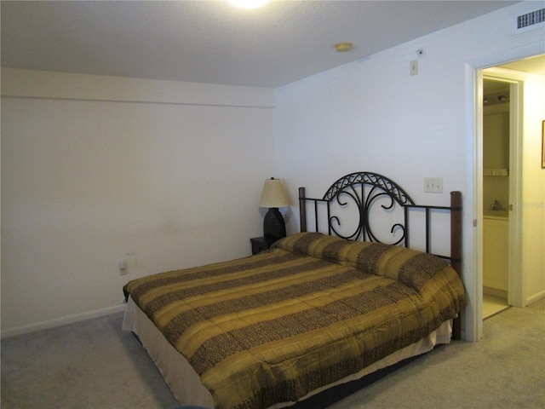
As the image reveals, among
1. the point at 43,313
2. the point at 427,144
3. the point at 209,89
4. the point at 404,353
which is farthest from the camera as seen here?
the point at 209,89

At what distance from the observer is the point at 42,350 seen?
9.34 feet

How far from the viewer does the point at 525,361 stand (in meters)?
2.40

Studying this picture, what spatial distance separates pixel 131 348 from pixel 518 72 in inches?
148

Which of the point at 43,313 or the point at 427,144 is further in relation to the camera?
the point at 43,313

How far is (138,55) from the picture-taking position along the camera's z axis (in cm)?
285

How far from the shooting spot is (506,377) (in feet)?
7.35

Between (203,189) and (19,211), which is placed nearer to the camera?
(19,211)

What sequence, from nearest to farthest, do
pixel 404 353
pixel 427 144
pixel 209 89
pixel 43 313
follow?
pixel 404 353, pixel 427 144, pixel 43 313, pixel 209 89

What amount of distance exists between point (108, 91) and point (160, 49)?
0.94m

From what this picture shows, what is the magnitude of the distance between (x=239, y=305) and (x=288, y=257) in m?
1.13

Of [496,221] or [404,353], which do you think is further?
[496,221]

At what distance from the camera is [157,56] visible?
289cm

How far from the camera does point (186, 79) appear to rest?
3656mm

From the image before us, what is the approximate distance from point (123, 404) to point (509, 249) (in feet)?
10.8

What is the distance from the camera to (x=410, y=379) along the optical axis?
2.25m

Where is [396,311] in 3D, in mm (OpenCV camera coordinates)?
(715, 617, 2172)

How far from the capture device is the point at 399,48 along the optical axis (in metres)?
2.88

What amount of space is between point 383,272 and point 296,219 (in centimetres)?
169

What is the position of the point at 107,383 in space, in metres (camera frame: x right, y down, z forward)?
(-1.04, 1.13, 2.38)

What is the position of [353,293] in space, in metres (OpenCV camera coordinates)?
(0.51, 0.56, 2.37)

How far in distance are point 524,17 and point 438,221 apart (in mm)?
1348

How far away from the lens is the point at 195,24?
2285 mm
